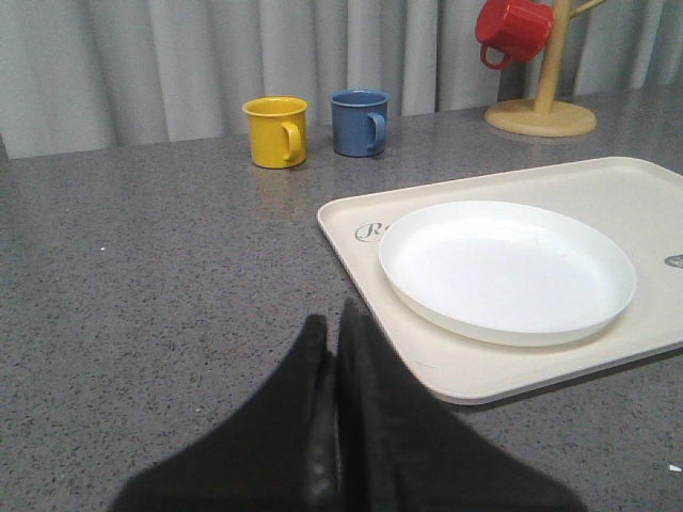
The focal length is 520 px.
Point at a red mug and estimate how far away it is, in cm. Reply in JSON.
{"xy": [515, 27], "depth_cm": 65.0}
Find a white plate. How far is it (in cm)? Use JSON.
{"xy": [496, 272], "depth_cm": 40.9}
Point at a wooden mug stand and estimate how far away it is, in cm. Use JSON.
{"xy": [541, 116], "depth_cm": 74.2}
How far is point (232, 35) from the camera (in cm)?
69.9
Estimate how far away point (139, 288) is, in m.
0.409
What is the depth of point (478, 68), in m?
0.810
